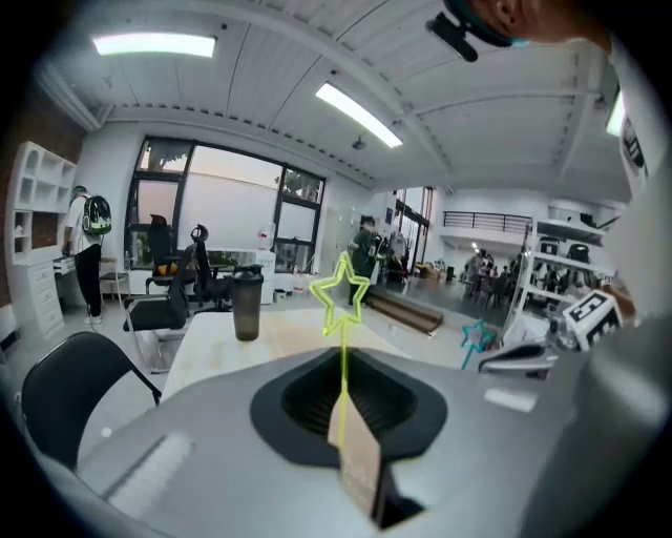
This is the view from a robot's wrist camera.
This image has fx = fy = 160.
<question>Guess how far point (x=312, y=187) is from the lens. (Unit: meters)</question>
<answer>about 3.15 metres</answer>
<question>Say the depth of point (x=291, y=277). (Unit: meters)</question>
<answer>about 2.81 metres</answer>
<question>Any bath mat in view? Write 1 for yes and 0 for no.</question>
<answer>0</answer>
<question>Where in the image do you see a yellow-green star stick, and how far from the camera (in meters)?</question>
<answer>(x=343, y=296), 3.21 metres</answer>
